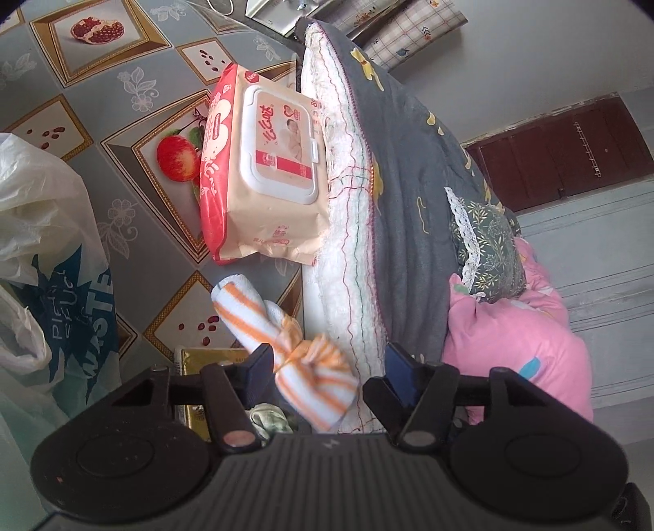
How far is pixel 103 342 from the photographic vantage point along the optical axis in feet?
0.452

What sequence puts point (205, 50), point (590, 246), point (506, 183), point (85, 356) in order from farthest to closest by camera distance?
point (506, 183) → point (590, 246) → point (205, 50) → point (85, 356)

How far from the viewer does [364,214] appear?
0.267m

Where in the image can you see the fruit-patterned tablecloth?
[122,102]

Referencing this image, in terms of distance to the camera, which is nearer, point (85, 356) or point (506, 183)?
point (85, 356)

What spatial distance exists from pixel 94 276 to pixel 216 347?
0.356ft

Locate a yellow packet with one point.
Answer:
[204,360]

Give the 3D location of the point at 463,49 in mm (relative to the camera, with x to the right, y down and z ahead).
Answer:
(837, -1449, 1374)

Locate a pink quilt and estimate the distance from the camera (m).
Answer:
(519,351), 0.363 m

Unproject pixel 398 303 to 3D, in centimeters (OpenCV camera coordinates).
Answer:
(7.6, 2.8, 33.7)

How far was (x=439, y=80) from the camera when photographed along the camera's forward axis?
66.15 inches

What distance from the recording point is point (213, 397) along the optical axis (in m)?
0.072

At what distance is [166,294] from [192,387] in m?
0.139

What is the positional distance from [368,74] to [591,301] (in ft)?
7.270

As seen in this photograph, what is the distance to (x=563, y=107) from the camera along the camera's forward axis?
1.704 meters

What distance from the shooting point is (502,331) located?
1.238ft

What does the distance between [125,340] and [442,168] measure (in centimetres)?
58.7

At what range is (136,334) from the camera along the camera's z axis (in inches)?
6.81

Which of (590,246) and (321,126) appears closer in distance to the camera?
(321,126)

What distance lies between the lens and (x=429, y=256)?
442 millimetres
